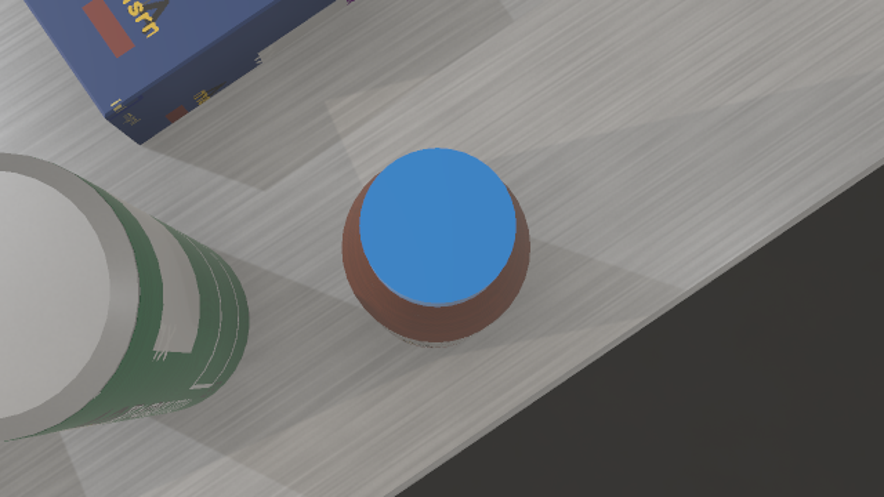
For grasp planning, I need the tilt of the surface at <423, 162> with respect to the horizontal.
0°
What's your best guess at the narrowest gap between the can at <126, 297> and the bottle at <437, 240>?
1.4 inches
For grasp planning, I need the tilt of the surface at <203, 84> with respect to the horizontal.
90°
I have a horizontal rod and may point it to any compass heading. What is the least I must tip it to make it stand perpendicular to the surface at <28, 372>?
90°
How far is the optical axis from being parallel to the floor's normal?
6°
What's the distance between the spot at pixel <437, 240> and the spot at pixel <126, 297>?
2.3 inches
